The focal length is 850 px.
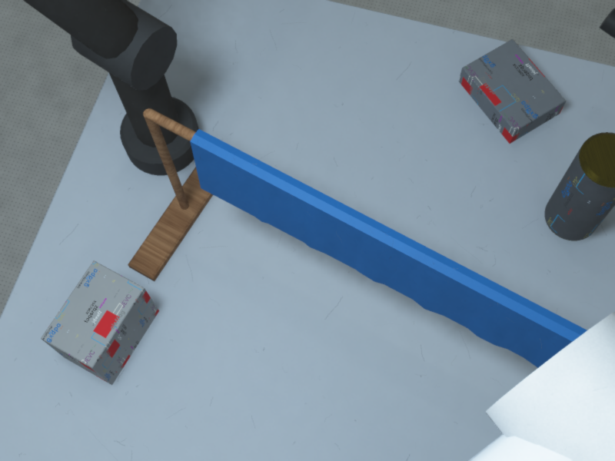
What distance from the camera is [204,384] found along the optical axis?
2.611ft

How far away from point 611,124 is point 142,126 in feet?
1.585

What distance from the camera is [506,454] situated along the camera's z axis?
0.310m

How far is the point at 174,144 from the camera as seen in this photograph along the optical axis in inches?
33.54

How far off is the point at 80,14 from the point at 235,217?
301mm

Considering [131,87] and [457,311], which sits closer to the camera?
[457,311]

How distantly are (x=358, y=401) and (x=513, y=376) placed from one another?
0.147 meters

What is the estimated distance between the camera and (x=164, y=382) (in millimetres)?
797

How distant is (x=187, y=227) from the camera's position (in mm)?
844

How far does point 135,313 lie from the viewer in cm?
76.5

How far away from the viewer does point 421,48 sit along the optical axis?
929 millimetres

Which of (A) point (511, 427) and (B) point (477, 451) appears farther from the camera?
(B) point (477, 451)

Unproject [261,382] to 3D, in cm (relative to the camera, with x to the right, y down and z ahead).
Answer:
(-4.3, 14.2, 79.6)

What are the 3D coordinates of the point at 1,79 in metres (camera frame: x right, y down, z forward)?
(-0.690, -0.341, 1.914)

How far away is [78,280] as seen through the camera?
2.747 ft

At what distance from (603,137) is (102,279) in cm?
45.7

